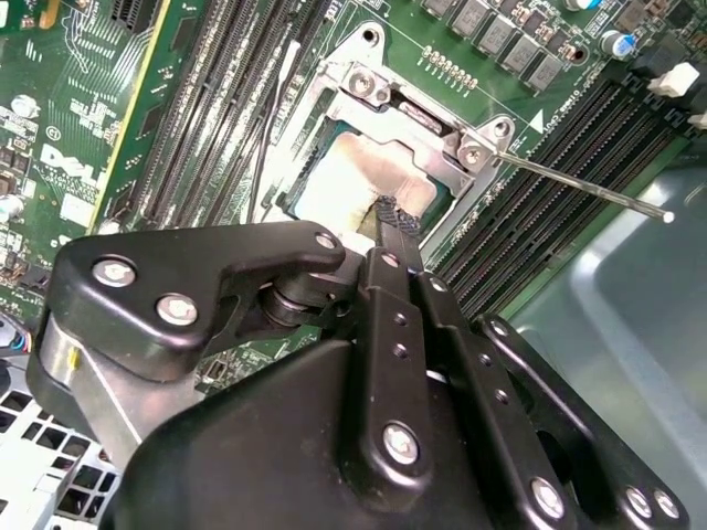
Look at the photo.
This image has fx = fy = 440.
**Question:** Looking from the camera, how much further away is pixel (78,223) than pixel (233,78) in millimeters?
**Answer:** 34

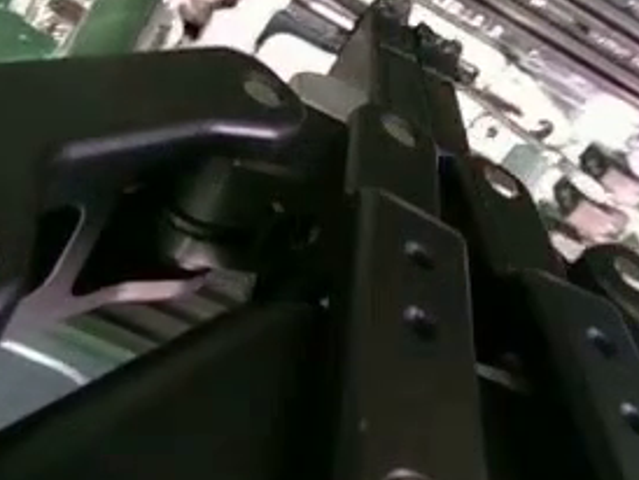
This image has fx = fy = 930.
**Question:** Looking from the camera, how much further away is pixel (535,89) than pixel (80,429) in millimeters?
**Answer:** 135

